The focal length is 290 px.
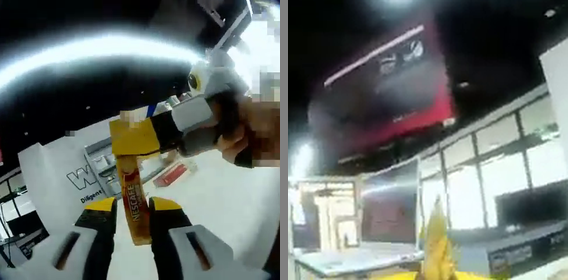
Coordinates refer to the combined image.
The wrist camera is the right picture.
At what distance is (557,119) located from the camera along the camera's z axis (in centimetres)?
290.9

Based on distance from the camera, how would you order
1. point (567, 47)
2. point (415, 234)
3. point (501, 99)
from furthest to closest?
point (501, 99), point (567, 47), point (415, 234)

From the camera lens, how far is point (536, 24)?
9.285 feet

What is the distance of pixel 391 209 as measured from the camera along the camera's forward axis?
859 mm

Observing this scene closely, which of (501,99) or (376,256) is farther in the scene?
(501,99)

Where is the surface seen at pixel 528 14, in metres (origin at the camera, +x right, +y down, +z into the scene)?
(1.004, -1.258, 2.686)

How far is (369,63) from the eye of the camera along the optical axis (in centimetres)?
89.9

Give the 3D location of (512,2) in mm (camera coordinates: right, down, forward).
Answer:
(797, -1300, 2516)

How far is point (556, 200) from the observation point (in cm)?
320.8

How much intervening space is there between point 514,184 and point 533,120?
973 mm

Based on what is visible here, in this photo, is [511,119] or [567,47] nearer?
[567,47]

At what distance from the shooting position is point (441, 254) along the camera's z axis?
0.360 ft

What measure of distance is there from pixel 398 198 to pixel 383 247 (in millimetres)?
156

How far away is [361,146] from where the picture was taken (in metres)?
0.888

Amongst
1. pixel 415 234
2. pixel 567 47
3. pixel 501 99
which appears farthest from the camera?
pixel 501 99

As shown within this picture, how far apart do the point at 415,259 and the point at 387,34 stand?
25.57 inches

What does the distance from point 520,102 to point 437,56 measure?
370.2cm

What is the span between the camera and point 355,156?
90.5cm

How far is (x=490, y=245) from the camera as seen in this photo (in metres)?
2.246

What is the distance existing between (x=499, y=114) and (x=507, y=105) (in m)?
0.226

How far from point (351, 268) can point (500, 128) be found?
13.317 ft

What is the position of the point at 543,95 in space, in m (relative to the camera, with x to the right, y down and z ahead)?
(1.588, -0.608, 3.855)
